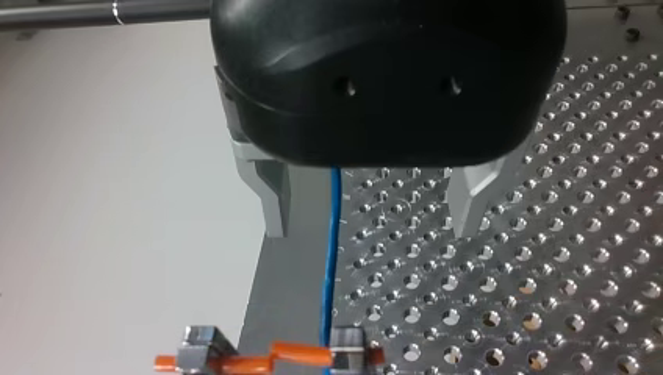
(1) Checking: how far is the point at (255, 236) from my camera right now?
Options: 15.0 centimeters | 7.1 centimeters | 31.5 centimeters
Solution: 31.5 centimeters
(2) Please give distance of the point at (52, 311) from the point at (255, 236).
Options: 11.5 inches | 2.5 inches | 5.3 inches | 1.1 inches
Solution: 5.3 inches
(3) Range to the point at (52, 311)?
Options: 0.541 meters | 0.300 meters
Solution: 0.300 meters
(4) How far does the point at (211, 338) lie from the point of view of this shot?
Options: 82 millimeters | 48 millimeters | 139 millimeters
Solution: 82 millimeters
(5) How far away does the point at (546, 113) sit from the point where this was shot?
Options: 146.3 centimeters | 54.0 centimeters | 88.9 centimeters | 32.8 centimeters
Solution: 32.8 centimeters
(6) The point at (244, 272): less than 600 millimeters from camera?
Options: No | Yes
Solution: Yes
